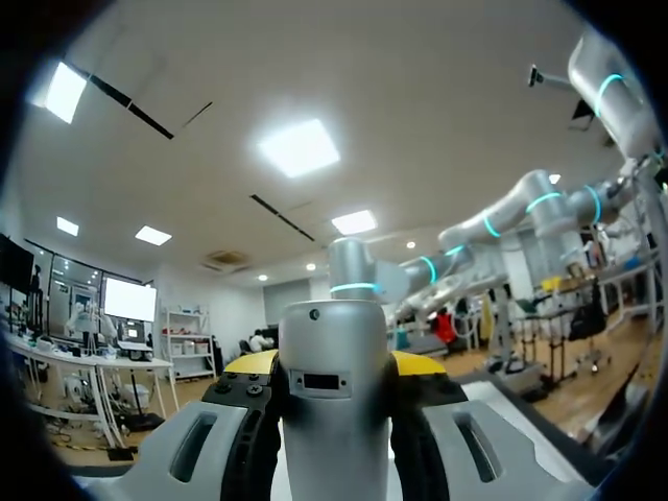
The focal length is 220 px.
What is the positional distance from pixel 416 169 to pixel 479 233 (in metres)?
2.127

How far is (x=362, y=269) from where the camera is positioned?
481 mm

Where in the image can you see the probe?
(336, 389)

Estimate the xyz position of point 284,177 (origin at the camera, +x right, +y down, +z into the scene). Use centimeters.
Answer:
(-62.1, -90.9, 234.3)

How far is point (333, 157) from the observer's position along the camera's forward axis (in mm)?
2046

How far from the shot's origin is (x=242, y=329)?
531.5cm

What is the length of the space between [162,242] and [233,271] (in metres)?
2.110

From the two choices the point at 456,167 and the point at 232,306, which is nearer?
the point at 456,167

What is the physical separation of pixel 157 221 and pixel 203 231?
0.825 m

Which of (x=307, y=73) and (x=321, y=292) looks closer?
(x=307, y=73)

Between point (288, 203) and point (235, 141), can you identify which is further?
point (288, 203)

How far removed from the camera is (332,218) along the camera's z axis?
11.069 ft

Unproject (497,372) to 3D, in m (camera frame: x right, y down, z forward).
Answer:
(1.517, 1.095, 1.510)

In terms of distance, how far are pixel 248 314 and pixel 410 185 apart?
204.56 inches

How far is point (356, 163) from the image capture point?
2.282m

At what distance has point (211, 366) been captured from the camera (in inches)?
158.59

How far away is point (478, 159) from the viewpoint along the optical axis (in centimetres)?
219.9

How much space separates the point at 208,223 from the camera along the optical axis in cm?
291.9
